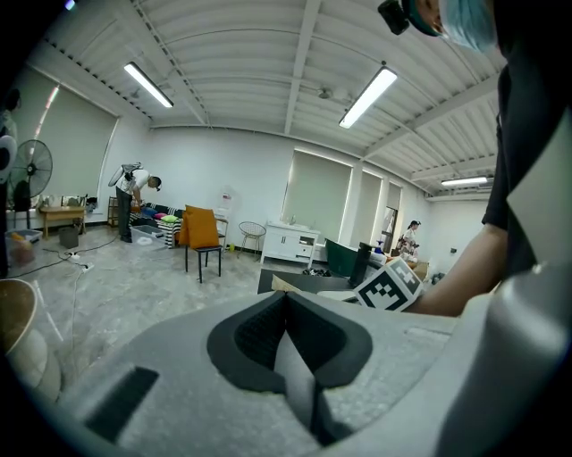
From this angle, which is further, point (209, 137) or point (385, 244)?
point (385, 244)

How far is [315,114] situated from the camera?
2.091 metres

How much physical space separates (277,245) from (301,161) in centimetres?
205.7

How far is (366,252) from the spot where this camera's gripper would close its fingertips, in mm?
511

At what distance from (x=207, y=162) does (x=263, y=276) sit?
3317mm

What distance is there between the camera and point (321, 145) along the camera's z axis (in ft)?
9.221

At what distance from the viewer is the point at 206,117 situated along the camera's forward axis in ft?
7.630

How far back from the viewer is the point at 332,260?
271.8cm

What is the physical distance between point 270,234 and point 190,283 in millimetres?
1506

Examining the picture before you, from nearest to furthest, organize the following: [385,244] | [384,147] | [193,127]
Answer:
[384,147] → [193,127] → [385,244]

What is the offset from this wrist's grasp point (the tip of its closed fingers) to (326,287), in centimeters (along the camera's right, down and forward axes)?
(14.7, 18.5, 37.3)

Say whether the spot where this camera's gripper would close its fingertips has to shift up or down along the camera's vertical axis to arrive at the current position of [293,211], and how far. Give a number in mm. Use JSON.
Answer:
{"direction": "up", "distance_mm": 409}

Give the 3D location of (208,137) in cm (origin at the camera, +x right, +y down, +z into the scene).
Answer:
(-188.9, -215.7, 266.5)

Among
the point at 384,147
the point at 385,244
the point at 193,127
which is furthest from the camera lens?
the point at 385,244

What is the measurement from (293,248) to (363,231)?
2174 mm

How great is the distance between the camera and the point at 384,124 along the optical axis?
1.759 meters

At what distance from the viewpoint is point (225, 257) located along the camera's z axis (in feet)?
7.866

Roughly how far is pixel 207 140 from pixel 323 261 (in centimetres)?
408.1

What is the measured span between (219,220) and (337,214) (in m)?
2.714

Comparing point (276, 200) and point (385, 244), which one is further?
point (385, 244)

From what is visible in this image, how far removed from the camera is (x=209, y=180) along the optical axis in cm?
276.3

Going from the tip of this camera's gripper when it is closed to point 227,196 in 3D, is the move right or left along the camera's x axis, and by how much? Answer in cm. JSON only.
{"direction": "left", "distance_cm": 122.7}

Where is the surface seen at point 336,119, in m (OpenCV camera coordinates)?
(0.943, -2.029, 2.063)

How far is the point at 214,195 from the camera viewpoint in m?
2.803

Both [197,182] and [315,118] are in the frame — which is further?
[197,182]

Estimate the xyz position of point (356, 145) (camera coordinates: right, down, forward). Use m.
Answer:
(1.679, -1.945, 2.759)

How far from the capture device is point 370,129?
6.741 ft
